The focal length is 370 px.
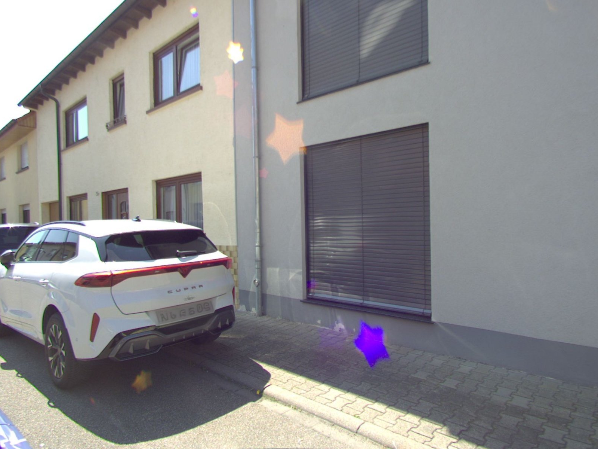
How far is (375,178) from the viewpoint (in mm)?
4854

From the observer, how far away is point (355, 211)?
5.02 meters

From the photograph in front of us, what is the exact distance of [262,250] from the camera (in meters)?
5.99

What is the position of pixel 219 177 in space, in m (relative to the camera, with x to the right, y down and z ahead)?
(-1.43, -0.83, 6.73)

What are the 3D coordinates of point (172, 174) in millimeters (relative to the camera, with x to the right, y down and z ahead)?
(-2661, -1035, 7782)

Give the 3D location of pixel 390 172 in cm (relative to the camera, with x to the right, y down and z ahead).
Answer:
(113, -63, 468)

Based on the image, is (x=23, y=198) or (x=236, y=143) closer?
(x=236, y=143)

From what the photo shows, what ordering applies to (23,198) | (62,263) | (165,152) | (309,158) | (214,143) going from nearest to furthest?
(62,263)
(309,158)
(214,143)
(165,152)
(23,198)

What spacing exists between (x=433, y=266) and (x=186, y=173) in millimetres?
5126

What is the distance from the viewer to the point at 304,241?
5.50 m

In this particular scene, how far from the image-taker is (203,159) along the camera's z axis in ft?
23.1

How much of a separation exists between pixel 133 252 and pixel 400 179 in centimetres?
311

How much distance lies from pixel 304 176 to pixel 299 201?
0.36 metres

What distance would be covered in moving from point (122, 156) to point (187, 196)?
2.51 metres

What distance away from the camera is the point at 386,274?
4.75m

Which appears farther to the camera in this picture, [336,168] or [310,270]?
[310,270]

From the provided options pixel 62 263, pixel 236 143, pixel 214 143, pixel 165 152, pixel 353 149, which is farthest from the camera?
pixel 165 152

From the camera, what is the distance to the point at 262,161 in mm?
6036

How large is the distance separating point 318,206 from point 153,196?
4.69 m

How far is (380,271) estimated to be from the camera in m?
4.81

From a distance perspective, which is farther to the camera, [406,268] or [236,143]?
[236,143]

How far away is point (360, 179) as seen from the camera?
5.00m

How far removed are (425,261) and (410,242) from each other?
27cm
